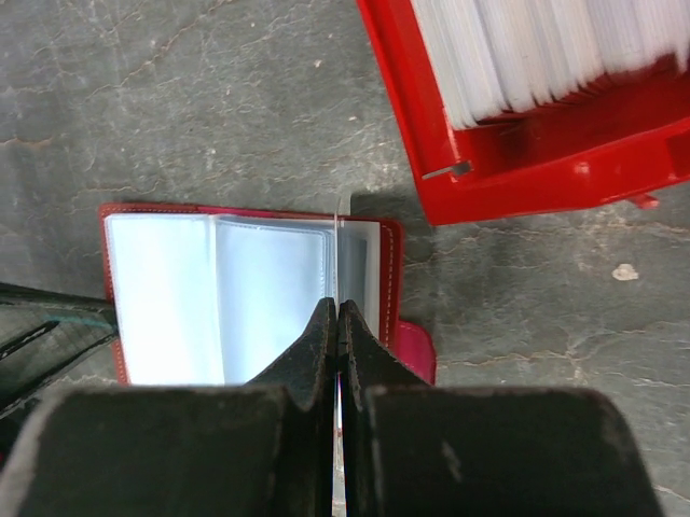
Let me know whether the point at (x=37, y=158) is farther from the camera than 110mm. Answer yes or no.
Yes
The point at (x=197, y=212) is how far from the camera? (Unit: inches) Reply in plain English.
The point at (x=197, y=212) sits 8in from the camera.
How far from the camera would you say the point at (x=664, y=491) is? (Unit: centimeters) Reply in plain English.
From where the picture was taken, the point at (x=664, y=491) is about 15cm away.
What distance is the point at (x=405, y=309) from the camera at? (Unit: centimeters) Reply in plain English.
The point at (x=405, y=309) appears at a camera distance of 18cm.
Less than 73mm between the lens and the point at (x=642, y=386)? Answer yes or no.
No
